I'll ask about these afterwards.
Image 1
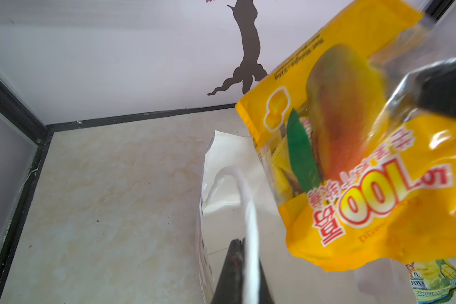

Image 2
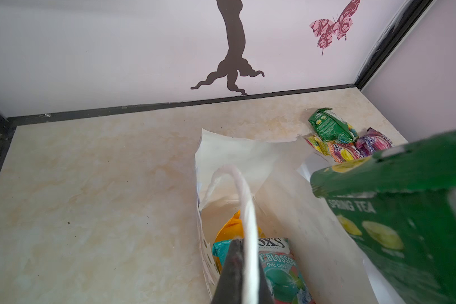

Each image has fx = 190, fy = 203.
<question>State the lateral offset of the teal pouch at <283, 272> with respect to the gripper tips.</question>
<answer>right 5.7 centimetres</answer>
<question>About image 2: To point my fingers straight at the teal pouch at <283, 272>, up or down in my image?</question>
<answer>down</answer>
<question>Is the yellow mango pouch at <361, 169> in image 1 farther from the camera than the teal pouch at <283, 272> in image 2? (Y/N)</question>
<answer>N</answer>
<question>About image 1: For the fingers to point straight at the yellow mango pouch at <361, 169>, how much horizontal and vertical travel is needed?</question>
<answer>right 7.6 centimetres, up 2.3 centimetres</answer>
